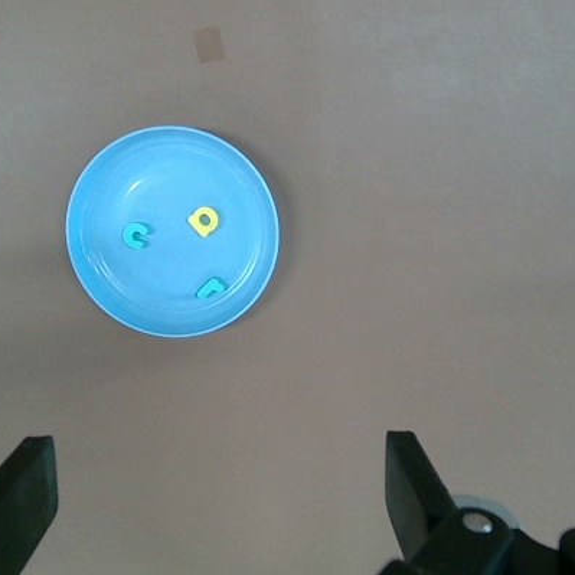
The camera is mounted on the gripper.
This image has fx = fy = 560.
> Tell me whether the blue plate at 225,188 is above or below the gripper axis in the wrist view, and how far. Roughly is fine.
up 7cm
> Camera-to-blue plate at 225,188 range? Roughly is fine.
52cm
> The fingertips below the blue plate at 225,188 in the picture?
yes
